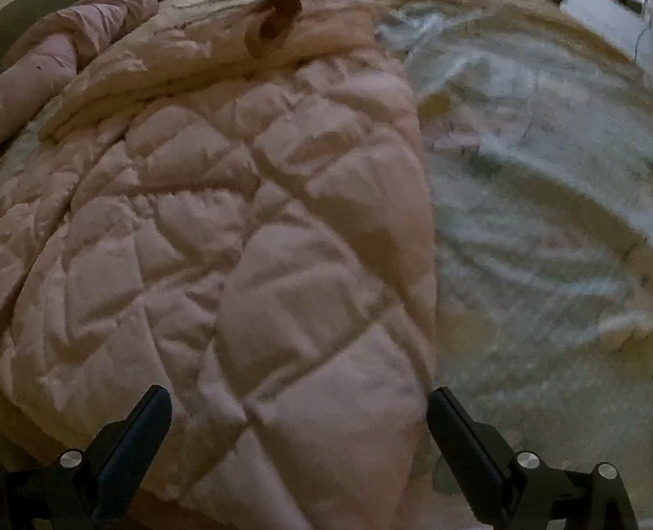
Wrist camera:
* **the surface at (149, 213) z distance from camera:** 171 millimetres
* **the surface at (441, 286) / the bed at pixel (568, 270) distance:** 82 millimetres
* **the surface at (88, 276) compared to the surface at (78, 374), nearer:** The surface at (78, 374)
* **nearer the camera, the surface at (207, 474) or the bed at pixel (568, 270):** The surface at (207, 474)
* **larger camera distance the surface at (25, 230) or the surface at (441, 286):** The surface at (25, 230)
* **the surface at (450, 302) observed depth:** 151 millimetres
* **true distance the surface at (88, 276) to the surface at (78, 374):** 56 millimetres
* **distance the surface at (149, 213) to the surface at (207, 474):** 145 millimetres
